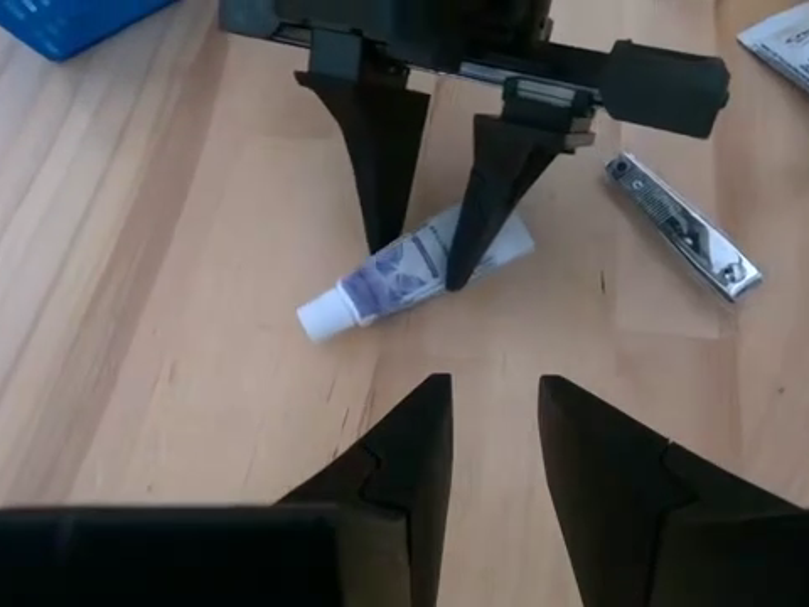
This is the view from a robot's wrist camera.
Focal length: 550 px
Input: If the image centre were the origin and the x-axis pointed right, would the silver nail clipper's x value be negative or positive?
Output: Positive
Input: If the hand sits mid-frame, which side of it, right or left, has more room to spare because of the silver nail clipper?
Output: Left
